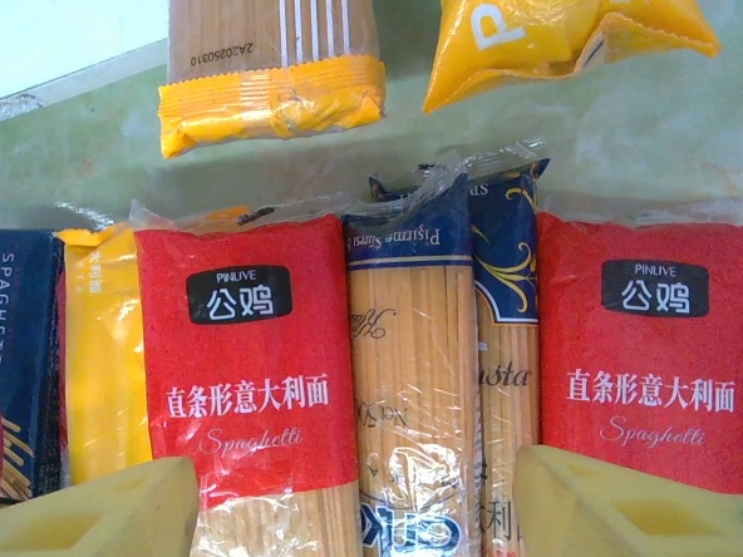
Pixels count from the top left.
- Where should a robot be, right or left of the red bag at (247, 359), to push it away from the side edge of the picture it's nearest? Return JSON.
- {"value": "left"}
- If the goal is to get the red bag at (247, 359) nearer the photo's vertical midline, should I tap its right or left side? Return JSON.
- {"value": "left"}
